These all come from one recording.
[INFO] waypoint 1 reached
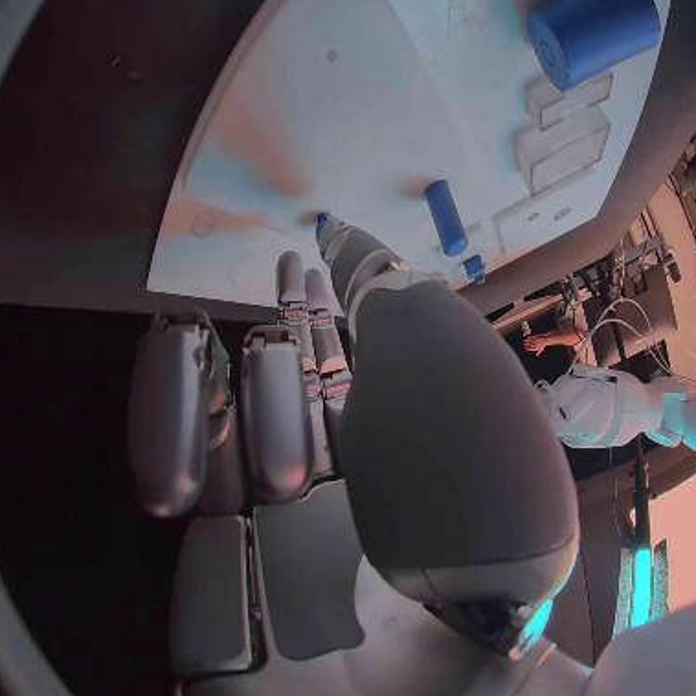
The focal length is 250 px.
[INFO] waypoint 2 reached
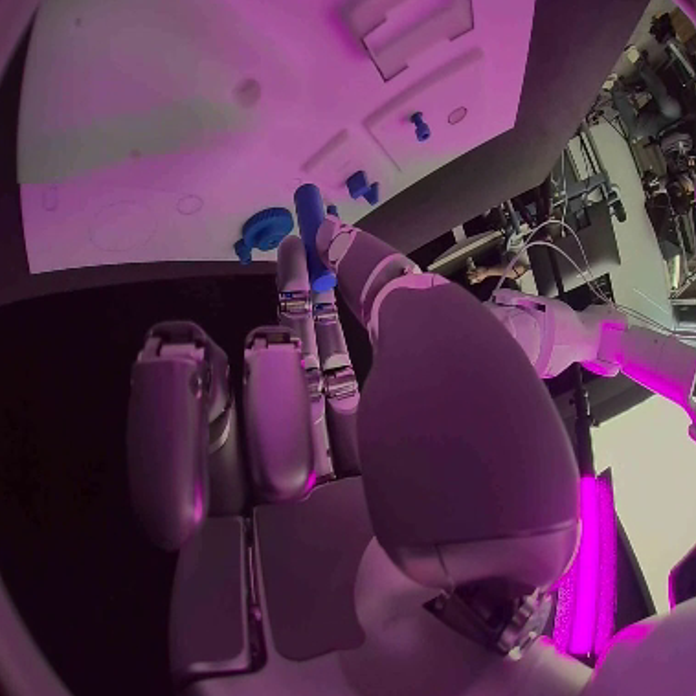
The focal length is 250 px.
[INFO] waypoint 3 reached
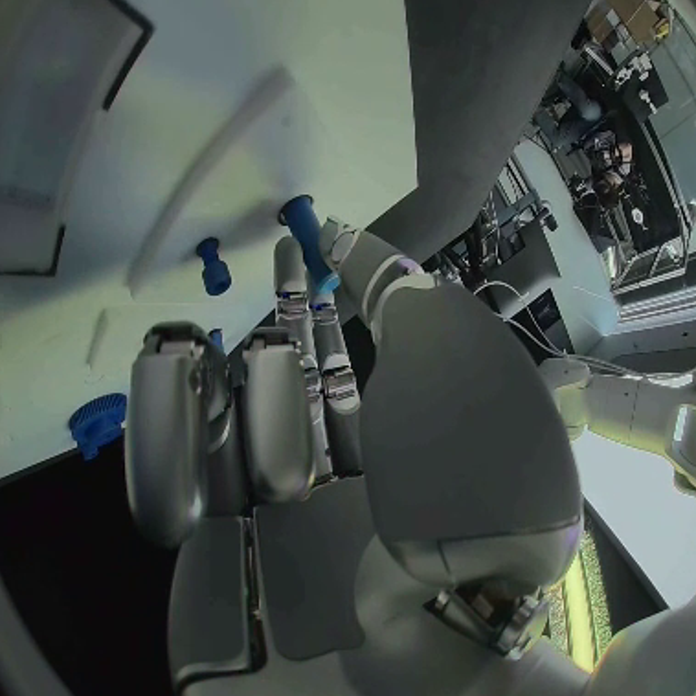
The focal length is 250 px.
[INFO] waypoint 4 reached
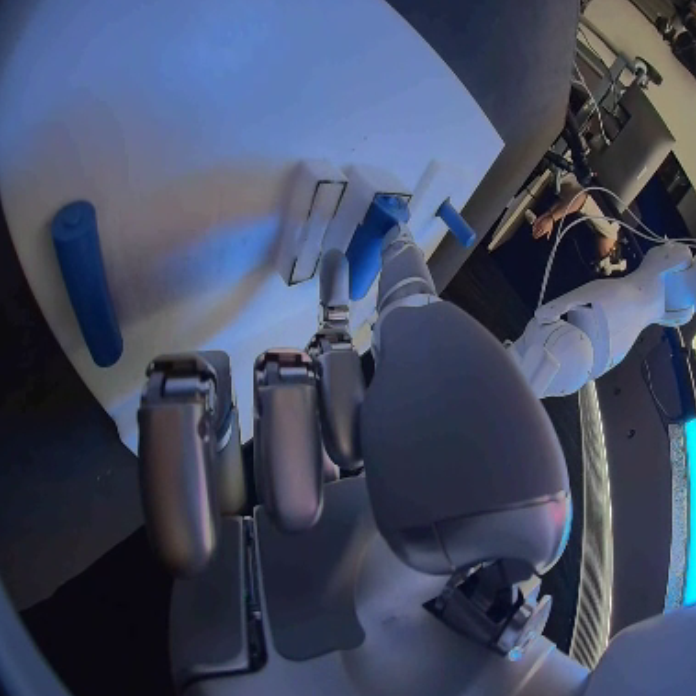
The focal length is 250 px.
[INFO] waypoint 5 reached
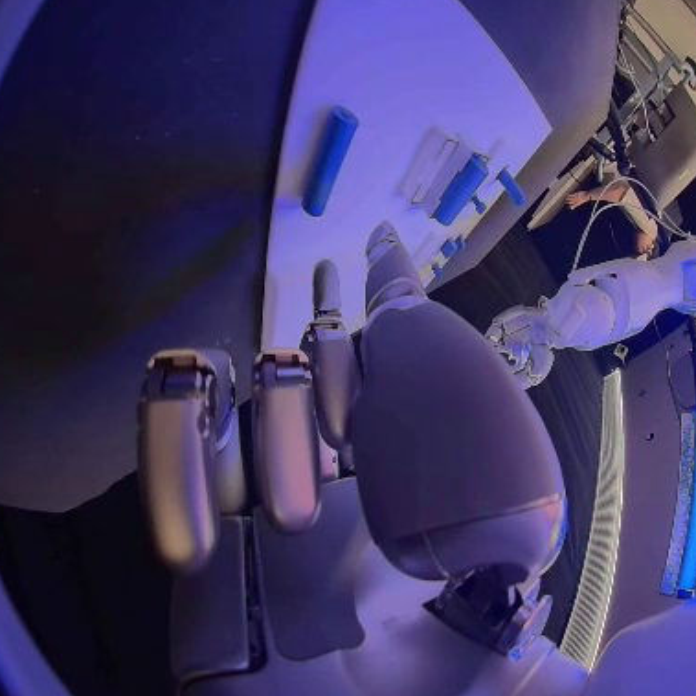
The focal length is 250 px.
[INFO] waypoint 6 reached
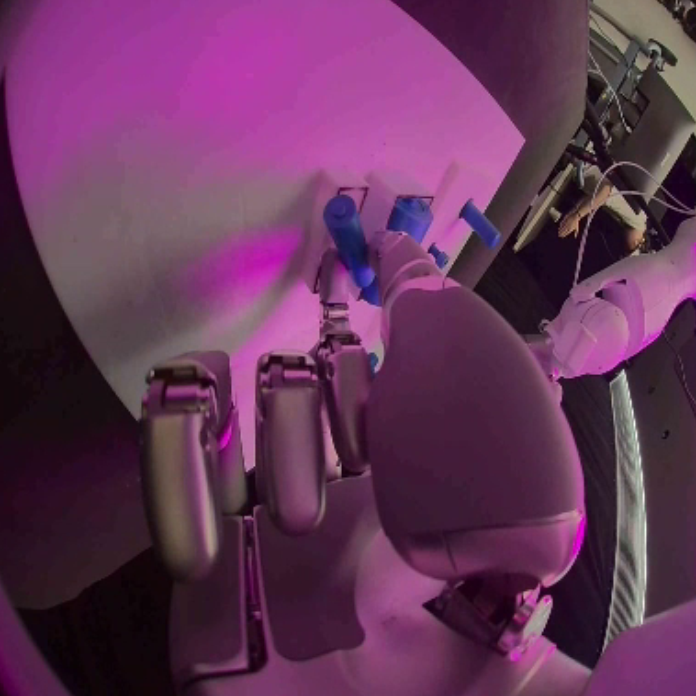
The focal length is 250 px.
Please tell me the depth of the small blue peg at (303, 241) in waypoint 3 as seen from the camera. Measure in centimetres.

About 12.7 cm

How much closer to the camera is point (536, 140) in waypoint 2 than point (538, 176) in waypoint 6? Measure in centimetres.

9.7 cm

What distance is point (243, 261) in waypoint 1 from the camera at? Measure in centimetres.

About 18.5 cm

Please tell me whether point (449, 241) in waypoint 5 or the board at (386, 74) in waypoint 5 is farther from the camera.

Point (449, 241) in waypoint 5

